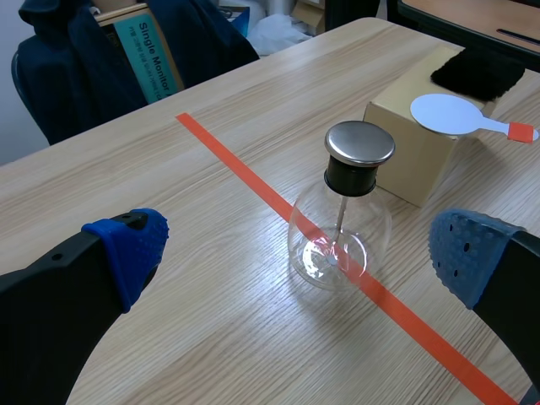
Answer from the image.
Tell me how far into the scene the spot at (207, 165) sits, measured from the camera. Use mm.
447
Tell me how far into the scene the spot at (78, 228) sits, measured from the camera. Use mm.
388
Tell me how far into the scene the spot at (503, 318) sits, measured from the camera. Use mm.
81
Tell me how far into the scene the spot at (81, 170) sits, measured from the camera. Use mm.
451
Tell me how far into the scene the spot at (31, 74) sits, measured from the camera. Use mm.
522
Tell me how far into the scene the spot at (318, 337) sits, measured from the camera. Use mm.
298
